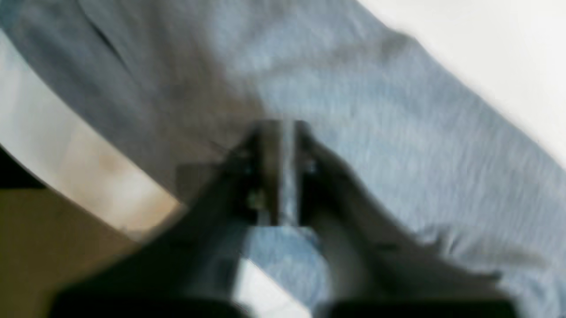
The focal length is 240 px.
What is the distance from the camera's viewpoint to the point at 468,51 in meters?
0.198

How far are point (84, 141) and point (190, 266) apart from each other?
0.739 ft

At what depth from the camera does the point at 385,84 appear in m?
0.199

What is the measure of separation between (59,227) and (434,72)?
1350 millimetres

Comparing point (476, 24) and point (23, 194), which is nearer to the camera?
point (476, 24)

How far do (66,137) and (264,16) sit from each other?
0.654 ft

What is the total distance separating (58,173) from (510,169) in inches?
15.49

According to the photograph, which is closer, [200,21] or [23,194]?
[200,21]

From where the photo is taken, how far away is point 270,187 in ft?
0.307

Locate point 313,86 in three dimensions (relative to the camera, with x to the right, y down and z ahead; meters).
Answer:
(0.024, -0.060, 0.198)

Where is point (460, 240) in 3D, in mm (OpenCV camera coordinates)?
(153, 71, 209)

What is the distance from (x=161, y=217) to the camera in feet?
0.709

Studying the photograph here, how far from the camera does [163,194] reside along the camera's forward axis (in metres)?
0.214

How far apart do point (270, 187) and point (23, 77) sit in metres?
0.263

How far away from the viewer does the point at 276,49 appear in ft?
0.643

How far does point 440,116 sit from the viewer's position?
0.664 ft

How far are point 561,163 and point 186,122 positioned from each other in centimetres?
32.5

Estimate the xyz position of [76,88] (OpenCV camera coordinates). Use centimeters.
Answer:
(-17.6, -6.0, 20.3)

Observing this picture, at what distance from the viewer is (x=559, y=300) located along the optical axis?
0.213m

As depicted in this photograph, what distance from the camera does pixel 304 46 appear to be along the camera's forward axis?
19.6 centimetres
